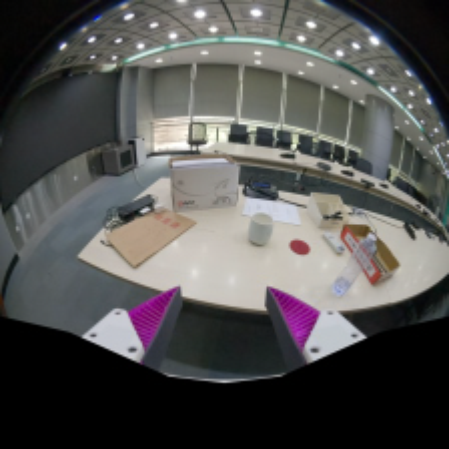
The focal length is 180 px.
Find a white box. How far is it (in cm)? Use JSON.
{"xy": [203, 185], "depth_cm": 78.1}
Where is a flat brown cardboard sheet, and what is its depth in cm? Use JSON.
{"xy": [147, 235], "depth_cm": 65.9}
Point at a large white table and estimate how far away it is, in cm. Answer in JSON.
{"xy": [211, 265], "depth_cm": 57.0}
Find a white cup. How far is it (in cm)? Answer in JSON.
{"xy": [259, 229], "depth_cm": 61.9}
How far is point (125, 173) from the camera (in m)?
3.468
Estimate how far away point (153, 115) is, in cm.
431.3
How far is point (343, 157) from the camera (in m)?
4.685
